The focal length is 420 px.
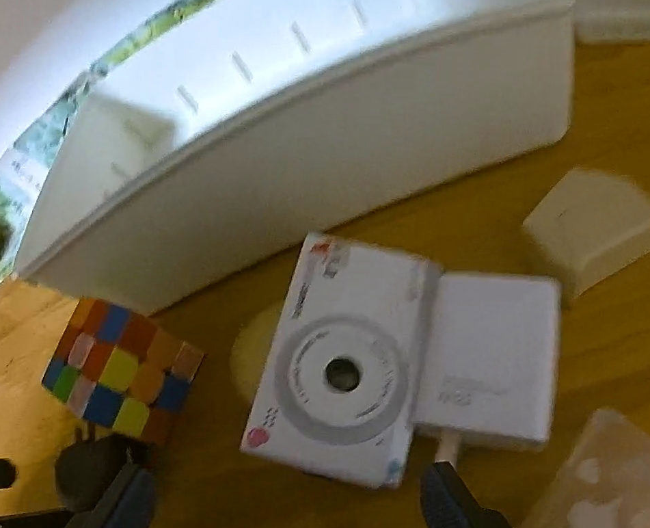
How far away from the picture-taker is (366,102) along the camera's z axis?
0.184 meters

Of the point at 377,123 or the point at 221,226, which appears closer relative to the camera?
the point at 377,123

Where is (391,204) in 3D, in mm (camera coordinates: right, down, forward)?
(41, -37, 256)

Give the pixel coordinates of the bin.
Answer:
[317, 146]

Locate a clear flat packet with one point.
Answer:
[613,494]

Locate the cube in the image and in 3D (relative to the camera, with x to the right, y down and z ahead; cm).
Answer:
(121, 369), at (-10.2, 5.0, 19.0)

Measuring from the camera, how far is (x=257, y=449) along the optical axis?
143mm

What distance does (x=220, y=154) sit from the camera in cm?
18.4

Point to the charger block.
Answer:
(494, 352)

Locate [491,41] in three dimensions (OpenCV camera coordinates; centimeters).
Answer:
(7.5, -10.4, 16.2)

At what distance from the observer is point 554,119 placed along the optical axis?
0.209 m

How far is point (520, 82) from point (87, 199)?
0.301 m

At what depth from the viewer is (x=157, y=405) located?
0.208 meters

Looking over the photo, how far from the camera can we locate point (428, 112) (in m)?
0.195

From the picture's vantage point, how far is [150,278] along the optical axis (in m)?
0.244

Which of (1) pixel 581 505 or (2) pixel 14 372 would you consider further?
(2) pixel 14 372

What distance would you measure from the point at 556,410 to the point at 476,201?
126 mm

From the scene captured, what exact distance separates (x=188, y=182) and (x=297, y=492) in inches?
6.18

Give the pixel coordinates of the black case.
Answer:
(87, 471)

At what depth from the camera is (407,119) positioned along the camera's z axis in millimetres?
196

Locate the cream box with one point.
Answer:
(593, 232)

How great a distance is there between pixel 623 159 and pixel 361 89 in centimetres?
17.8
